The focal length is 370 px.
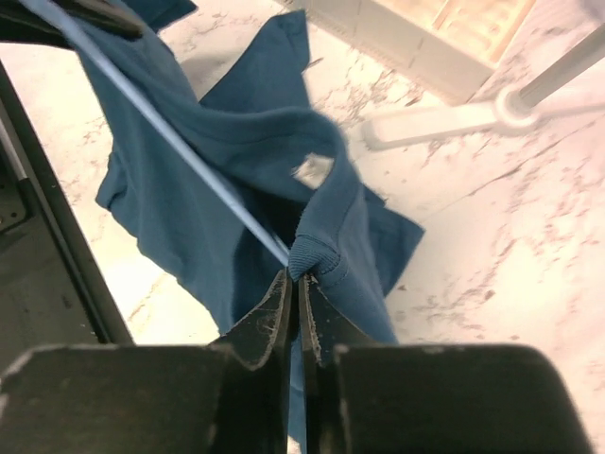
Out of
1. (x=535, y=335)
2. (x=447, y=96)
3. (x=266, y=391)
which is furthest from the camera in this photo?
(x=447, y=96)

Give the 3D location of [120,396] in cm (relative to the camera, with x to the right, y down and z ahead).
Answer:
(-1.6, 1.5, 3.2)

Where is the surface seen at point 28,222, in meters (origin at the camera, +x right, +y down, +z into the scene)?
(-0.331, -0.006, 0.446)

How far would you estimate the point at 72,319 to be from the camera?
42.8 cm

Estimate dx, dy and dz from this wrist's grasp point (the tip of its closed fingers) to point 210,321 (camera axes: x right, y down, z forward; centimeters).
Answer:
(-10.3, 8.7, 27.8)

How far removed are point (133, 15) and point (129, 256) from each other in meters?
0.31

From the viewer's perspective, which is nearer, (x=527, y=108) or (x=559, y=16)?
(x=527, y=108)

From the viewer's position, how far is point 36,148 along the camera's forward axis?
465 mm

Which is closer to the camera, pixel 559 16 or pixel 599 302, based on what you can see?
pixel 599 302

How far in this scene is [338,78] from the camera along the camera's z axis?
18.50 inches

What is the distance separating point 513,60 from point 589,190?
7.44 inches

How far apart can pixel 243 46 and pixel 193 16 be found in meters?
0.08

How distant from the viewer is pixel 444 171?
0.45 metres

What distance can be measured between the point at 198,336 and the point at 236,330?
1.203 feet

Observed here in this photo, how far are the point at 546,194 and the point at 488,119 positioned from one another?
11.6 cm

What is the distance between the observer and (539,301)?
0.42m

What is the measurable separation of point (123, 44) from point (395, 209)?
0.34 metres

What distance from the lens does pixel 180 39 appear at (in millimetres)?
481

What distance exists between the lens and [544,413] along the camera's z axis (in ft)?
0.10

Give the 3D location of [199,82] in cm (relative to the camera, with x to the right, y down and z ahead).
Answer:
(-12.9, -18.6, 47.2)

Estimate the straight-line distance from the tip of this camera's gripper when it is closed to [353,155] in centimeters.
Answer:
33.2

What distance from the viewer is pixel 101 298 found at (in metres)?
0.44

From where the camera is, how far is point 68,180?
456mm

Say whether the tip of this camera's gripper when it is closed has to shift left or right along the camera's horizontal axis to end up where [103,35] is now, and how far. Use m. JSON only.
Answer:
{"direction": "left", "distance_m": 0.086}

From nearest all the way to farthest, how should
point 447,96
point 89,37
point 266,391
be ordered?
1. point 266,391
2. point 89,37
3. point 447,96

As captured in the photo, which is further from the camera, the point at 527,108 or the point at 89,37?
the point at 527,108

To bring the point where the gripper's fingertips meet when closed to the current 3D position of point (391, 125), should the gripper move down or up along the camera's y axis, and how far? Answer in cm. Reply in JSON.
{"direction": "up", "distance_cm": 14.2}
